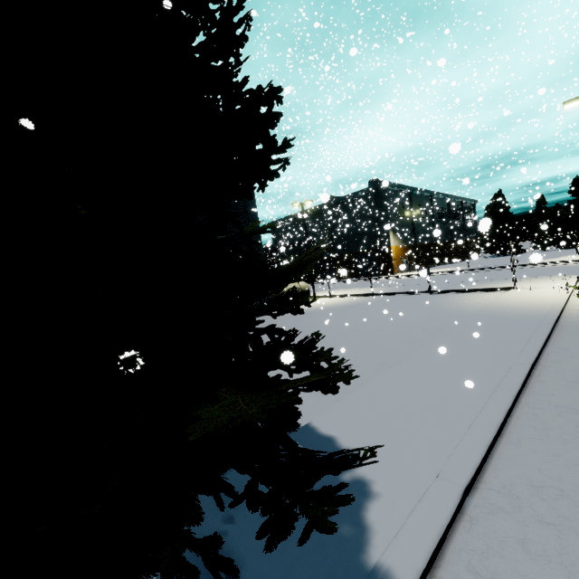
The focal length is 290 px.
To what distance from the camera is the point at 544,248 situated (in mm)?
58625

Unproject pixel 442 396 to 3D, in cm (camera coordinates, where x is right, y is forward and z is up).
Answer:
(324, 611, -226)

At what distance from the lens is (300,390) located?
375 cm

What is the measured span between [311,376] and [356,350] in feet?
29.6

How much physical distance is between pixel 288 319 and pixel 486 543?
1676 centimetres

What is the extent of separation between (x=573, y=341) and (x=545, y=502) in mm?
7405

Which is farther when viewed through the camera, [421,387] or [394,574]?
[421,387]

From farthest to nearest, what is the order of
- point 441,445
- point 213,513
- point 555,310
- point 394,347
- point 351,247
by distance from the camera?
1. point 351,247
2. point 555,310
3. point 394,347
4. point 441,445
5. point 213,513

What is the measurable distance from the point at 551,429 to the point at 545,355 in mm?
3964

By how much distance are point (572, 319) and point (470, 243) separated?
80706mm

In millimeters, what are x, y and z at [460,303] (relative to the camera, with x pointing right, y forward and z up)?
(9975, 16844, -816)

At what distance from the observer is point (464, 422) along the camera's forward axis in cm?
511

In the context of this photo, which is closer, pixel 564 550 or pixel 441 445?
pixel 564 550

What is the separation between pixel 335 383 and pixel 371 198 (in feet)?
164

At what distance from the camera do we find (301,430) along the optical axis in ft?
18.3

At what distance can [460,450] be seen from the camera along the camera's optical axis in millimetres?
4363

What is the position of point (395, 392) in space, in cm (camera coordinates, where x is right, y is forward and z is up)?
(243, 662, -235)

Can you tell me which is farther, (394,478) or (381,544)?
(394,478)

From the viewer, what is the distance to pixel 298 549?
10.5 ft

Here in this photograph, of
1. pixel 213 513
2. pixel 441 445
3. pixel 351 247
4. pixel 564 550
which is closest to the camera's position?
pixel 564 550

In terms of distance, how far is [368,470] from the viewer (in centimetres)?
424

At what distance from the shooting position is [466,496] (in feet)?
12.3

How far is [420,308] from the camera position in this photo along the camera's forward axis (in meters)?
17.2
